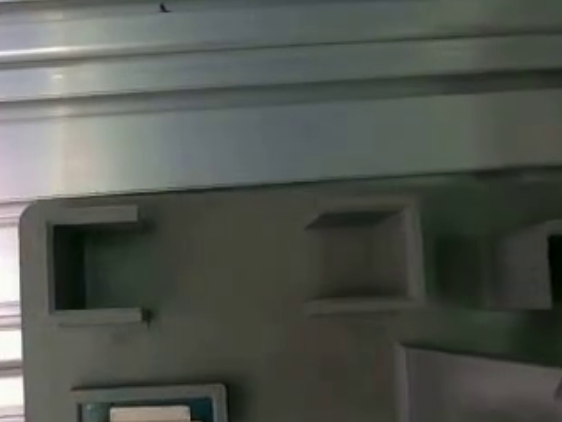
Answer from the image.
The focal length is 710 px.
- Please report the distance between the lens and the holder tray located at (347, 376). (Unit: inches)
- roughly 10.6 in
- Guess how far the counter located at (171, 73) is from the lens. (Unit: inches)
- roughly 11.1 in
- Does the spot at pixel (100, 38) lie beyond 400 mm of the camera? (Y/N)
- N
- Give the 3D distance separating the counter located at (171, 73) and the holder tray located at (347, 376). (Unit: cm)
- roughly 13.6 cm
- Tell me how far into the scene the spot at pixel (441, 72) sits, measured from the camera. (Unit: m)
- roughly 0.297 m
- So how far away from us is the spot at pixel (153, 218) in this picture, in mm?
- roughly 267 mm
